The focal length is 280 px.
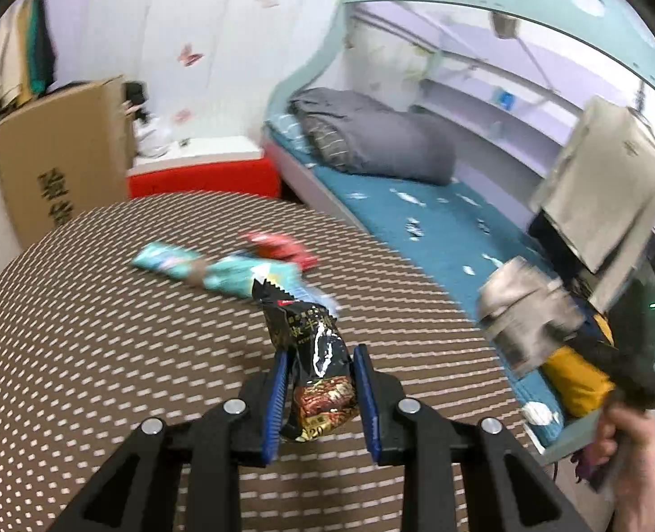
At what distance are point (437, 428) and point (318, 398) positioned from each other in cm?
4.7

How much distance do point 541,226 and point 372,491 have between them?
59.61 inches

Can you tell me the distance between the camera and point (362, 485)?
122 millimetres

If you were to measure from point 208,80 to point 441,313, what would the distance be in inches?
60.27

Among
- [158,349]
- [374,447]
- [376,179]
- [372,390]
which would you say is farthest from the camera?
[376,179]

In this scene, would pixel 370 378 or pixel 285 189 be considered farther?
pixel 285 189

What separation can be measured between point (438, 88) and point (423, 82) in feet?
0.486

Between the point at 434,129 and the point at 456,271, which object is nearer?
the point at 456,271

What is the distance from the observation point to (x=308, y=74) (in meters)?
1.344

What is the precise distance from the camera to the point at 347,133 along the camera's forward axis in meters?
1.107

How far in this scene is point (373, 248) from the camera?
0.299m

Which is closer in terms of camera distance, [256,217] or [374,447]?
[374,447]

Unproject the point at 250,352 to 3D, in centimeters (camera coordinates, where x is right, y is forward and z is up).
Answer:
(-5.1, 17.2, -5.7)

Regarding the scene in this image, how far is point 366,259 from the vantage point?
28.1cm

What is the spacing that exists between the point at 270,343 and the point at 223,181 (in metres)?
1.234

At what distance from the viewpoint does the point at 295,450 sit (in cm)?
13.1

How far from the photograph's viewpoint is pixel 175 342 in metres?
0.160

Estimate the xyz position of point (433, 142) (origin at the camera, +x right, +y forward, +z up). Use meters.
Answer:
(0.577, 1.323, 0.677)

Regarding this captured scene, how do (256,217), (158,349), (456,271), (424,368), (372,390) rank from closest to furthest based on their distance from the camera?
(372,390) → (158,349) → (424,368) → (256,217) → (456,271)

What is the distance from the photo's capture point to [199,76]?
3.516ft

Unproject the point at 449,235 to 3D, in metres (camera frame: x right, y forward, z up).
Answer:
(0.486, 1.022, 0.125)

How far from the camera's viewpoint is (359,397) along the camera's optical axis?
0.294 feet
